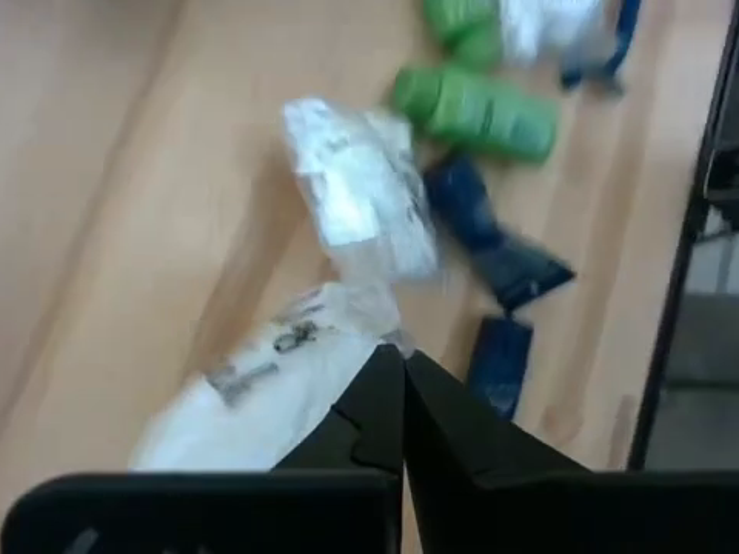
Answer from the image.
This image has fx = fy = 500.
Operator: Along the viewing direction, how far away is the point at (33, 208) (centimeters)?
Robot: 18.2 centimeters
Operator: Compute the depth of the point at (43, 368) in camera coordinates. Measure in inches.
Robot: 7.2 inches
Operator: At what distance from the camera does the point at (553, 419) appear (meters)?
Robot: 0.321 meters
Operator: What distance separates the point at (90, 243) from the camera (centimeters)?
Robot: 19.1 centimeters
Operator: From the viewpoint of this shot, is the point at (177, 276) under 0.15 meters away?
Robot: no
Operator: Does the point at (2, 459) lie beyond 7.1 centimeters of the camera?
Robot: yes
